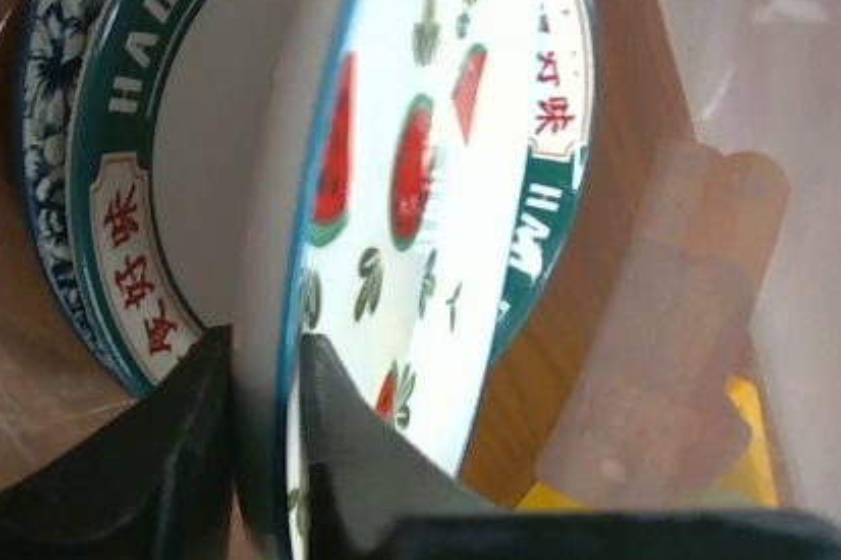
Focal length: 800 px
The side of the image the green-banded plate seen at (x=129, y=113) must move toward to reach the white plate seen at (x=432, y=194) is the right.
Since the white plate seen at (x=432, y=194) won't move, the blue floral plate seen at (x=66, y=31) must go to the right in the image to meet it.
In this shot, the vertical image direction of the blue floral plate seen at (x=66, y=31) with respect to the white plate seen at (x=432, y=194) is up.
